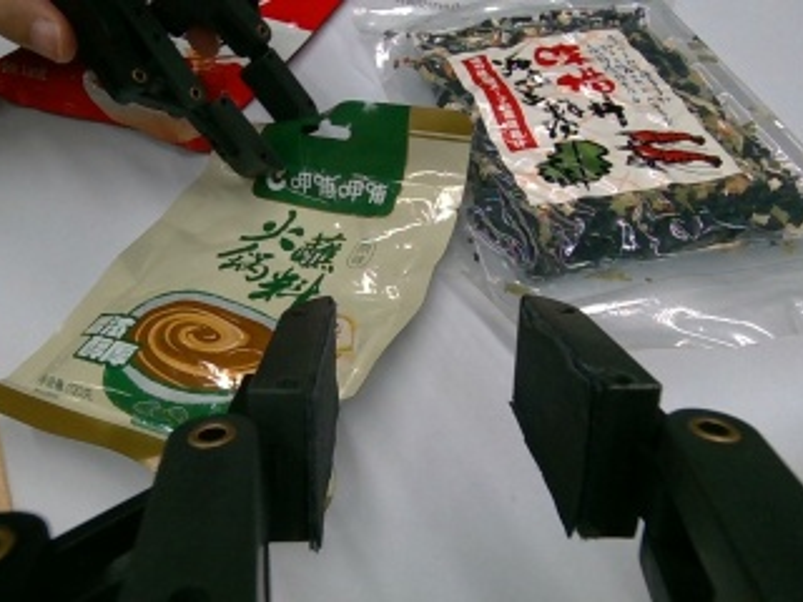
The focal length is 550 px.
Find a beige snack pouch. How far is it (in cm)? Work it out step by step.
Position in the image: (335, 232)
Endpoints: (111, 447), (448, 110)
Span in the image = √((448 − 111)² + (447 − 110)²) = 477 px
True span ≈ 18.3 cm
Distance from the camera = focal length × true span / span in the image = 550 × 18.3 / 477 = 21.1 cm
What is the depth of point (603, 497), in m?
0.075
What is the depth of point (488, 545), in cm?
16.7
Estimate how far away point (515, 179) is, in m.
0.229
